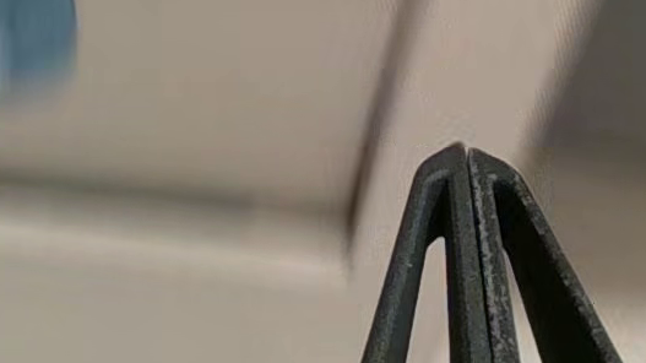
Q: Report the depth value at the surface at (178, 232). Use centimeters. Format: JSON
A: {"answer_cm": 32.7}
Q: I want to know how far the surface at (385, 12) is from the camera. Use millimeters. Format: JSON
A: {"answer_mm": 261}
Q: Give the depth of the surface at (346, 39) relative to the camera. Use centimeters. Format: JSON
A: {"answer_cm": 27.0}
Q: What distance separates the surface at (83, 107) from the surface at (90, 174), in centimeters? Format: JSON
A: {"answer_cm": 3.8}
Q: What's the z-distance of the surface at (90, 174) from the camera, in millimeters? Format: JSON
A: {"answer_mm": 325}
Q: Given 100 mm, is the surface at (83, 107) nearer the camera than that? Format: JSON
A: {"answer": false}
